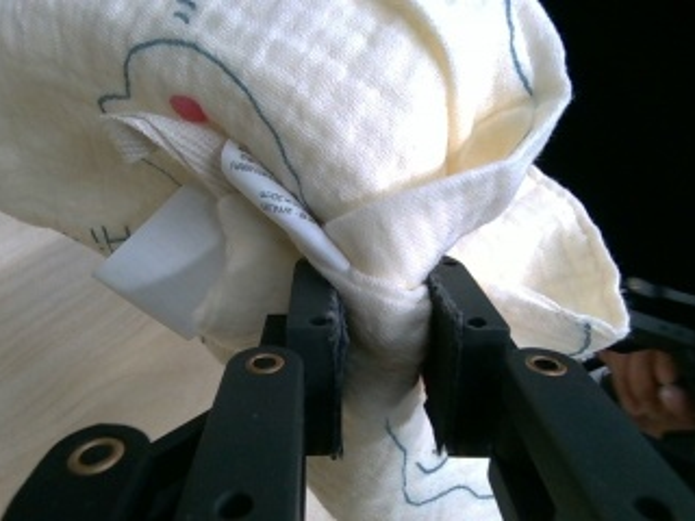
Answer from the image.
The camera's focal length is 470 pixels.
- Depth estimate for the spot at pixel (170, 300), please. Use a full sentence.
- Seen from the camera, the spot at pixel (170, 300) lies at a depth of 10.0 cm.
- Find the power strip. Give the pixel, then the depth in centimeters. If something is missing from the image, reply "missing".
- missing
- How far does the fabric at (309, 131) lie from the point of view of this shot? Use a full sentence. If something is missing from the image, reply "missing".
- The z-distance from the camera to the fabric at (309, 131) is 8.4 cm.
